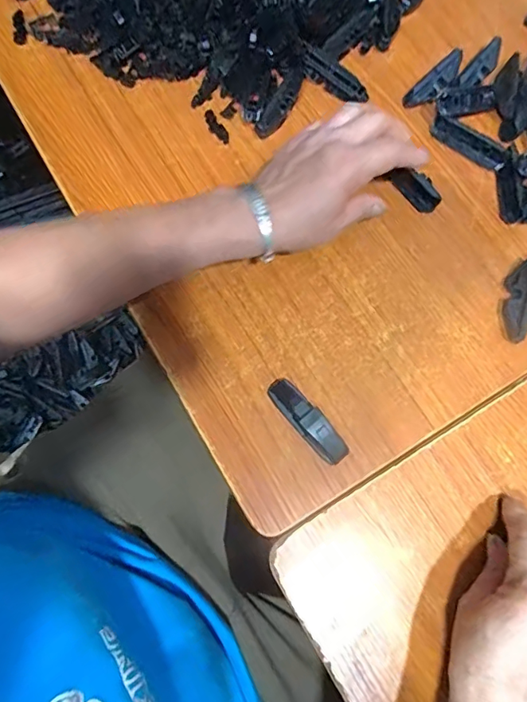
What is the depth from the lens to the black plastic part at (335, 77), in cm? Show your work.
Edges: (303, 54), (367, 100)
Real span across the line of sight: about 7.3 cm
Span in pixels = sqrt((367 - 303)^2 + (100 - 54)^2) = 79 px
Focal length: about 490 px
Depth = focal length * real span / span in pixels = 490 * 7.3 / 79 = 45.3 cm
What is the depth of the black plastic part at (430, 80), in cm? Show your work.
Edges: (404, 106), (462, 52)
Real span across the line of sight: about 7.6 cm
Span in pixels = sqrt((462 - 404)^2 + (106 - 52)^2) = 79 px
Depth = focal length * real span / span in pixels = 490 * 7.6 / 79 = 47.1 cm
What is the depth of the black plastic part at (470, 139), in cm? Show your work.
Edges: (434, 120), (504, 164)
Real span across the line of sight: about 7.6 cm
Span in pixels = sqrt((504 - 434)^2 + (164 - 120)^2) = 83 px
Depth = focal length * real span / span in pixels = 490 * 7.6 / 83 = 44.9 cm
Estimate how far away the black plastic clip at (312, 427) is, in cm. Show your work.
Edges: (273, 381), (342, 459)
Real span across the line of sight: about 8.0 cm
Span in pixels = sqrt((342 - 273)^2 + (459 - 381)^2) = 104 px
Depth = focal length * real span / span in pixels = 490 * 8.0 / 104 = 37.7 cm
